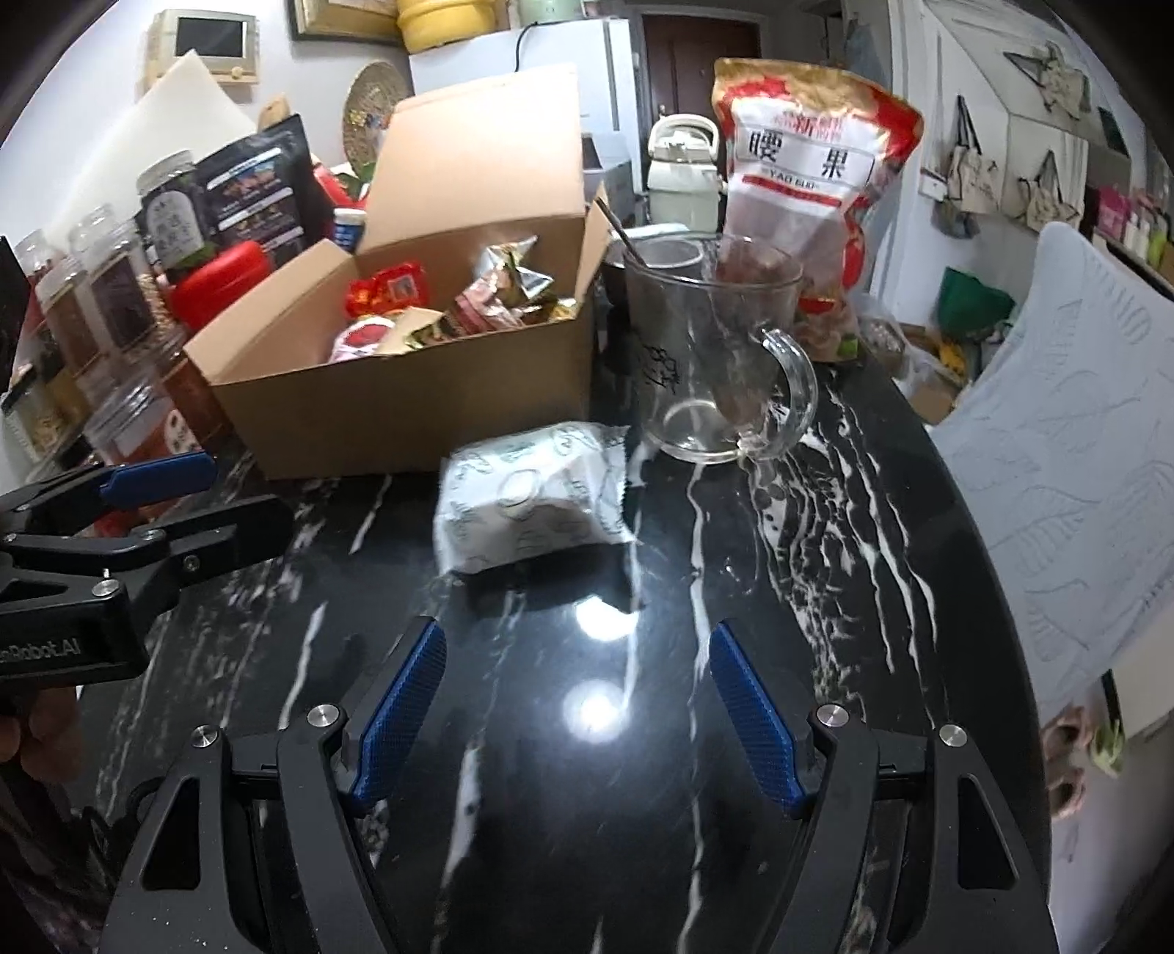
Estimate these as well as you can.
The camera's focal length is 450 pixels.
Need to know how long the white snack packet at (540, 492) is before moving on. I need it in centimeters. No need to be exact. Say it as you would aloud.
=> nine centimetres
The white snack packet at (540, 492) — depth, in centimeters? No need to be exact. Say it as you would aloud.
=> eighteen centimetres
